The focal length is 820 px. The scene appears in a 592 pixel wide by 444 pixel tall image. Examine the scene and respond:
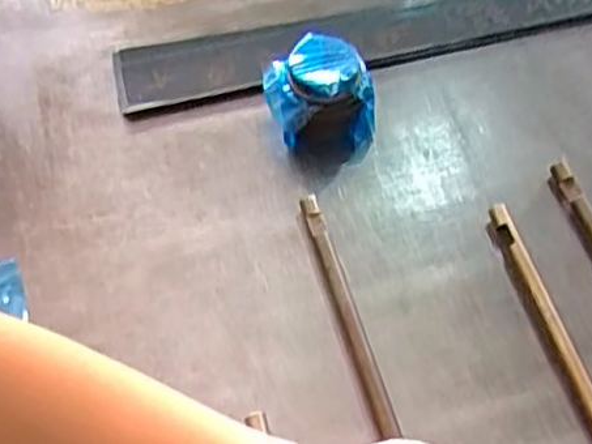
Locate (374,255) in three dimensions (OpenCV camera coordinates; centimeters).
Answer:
(5.1, 2.2, 53.7)

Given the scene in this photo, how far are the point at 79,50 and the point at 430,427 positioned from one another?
1.241 ft

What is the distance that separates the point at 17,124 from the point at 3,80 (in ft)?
0.144

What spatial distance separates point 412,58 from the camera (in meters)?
0.630

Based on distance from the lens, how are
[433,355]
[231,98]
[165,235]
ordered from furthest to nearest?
[231,98] → [165,235] → [433,355]

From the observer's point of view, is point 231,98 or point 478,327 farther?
point 231,98

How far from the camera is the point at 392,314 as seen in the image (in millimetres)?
510

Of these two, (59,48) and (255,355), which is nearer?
(255,355)

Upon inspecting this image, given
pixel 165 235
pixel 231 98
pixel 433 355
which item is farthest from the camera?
pixel 231 98

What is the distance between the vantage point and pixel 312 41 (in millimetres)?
562

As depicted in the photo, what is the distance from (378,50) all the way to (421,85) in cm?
4.3

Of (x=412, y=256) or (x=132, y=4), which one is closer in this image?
(x=412, y=256)

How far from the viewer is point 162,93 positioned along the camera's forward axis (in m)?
0.607

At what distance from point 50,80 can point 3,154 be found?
2.70 inches

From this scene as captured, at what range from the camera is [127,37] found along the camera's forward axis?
628 mm

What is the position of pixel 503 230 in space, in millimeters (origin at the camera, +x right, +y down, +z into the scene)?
(137, 6, 541)

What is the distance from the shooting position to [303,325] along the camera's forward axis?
50.9cm

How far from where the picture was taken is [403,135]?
0.585m

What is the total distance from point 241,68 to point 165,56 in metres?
0.058

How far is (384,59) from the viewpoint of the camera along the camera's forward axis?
623 millimetres

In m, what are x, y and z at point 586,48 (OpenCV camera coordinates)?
(0.227, -0.135, 0.642)

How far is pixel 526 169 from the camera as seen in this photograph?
57.4cm

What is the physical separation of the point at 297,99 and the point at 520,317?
203mm
